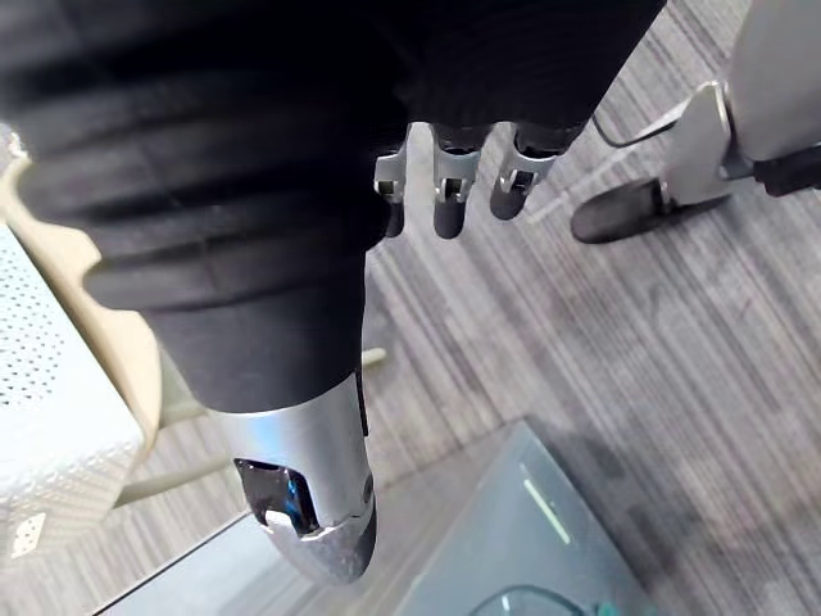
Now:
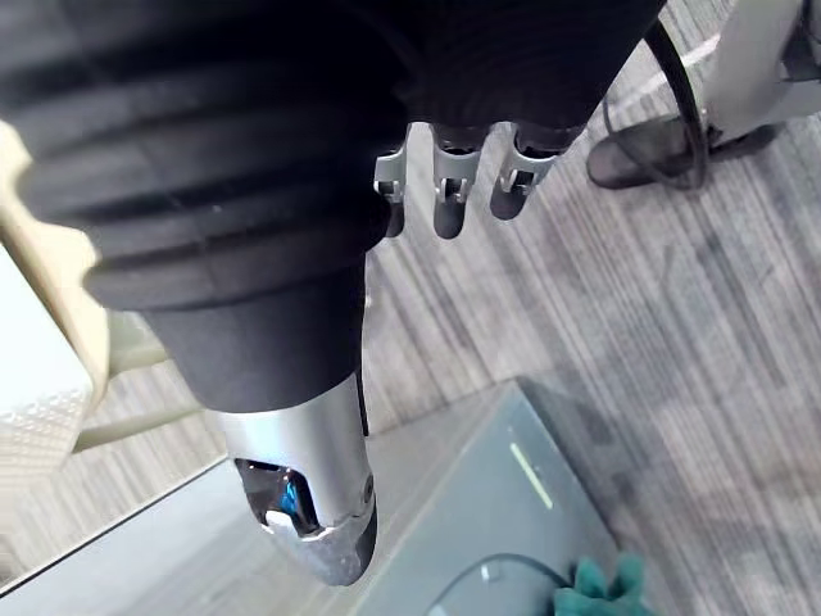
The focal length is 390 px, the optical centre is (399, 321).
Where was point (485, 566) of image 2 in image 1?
[505, 597]
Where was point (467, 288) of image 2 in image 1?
[473, 336]
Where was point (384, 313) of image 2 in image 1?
[397, 363]
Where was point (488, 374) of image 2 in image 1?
[498, 415]
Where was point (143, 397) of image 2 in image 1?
[164, 456]
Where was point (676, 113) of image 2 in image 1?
[646, 177]
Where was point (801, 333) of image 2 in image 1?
[786, 359]
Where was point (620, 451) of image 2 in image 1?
[632, 484]
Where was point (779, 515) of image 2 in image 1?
[795, 539]
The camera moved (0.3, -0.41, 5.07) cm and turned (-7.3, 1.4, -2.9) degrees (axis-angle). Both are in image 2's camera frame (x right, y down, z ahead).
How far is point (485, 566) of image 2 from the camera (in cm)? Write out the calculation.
In image 1: (505, 597)
Lens distortion: small
Corrected for the turn = (505, 597) rotated by (7.3, -1.4, 2.9) degrees = (475, 531)
Disparity in y = 531 - 566 = -35 px
Pixels from centre = 531 - 321 = 210 px
Depth = (focal length · move down - pixels from centre · move ahead) / disparity = (390 · (-0.41) - 210 · 5.07) / (-35) = (-159.9 - 1064.7) / (-35) = -1224.6 / (-35) = 35.0 cm
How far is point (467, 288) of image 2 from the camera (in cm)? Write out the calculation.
In image 1: (473, 336)
Lens distortion: small
Corrected for the turn = (473, 336) rotated by (7.3, -1.4, 2.9) degrees = (464, 290)
Disparity in x = 464 - 467 = -3 px, too small to triangulate
Estimated depth ≈ 62.4 cm
